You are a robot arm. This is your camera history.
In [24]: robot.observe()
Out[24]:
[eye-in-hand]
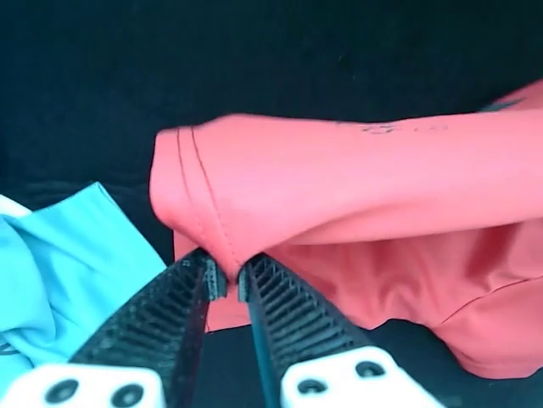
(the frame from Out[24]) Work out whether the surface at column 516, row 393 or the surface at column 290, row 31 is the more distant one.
the surface at column 516, row 393
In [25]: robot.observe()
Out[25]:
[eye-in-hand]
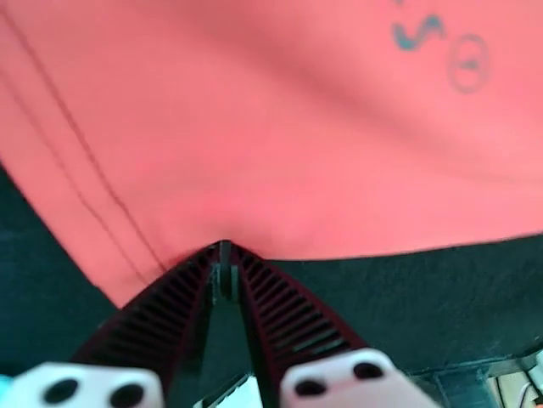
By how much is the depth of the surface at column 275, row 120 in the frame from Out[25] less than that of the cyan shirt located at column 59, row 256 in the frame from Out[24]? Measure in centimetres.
12.2 cm
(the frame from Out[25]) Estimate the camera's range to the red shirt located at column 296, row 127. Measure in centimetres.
10.5 cm
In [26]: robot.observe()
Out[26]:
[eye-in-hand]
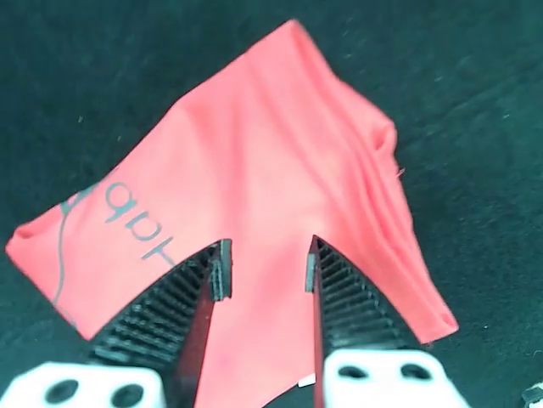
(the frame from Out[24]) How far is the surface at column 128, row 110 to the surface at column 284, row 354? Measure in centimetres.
17.9 cm
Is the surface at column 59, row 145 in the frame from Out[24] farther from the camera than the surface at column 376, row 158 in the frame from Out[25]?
yes
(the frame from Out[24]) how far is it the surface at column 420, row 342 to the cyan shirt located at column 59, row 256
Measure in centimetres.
22.7 cm
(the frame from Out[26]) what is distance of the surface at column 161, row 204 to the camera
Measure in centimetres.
18.1 cm
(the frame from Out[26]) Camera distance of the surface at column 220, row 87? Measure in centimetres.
17.2 cm
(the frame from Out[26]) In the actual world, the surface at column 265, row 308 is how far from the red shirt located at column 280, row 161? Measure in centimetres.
7.4 cm
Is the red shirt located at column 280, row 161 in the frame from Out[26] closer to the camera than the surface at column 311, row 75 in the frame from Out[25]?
no
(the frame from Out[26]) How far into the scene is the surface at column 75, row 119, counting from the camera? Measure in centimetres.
17.7 cm
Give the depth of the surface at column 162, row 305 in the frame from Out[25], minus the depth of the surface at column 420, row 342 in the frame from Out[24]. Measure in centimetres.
-15.0 cm
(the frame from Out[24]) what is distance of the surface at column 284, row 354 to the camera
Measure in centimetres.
8.5 cm
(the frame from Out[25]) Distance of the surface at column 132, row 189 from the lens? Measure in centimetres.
10.6 cm
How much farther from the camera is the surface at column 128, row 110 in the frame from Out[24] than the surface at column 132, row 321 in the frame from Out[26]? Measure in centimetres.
13.1 cm
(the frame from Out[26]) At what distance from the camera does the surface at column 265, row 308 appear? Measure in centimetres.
19.4 cm
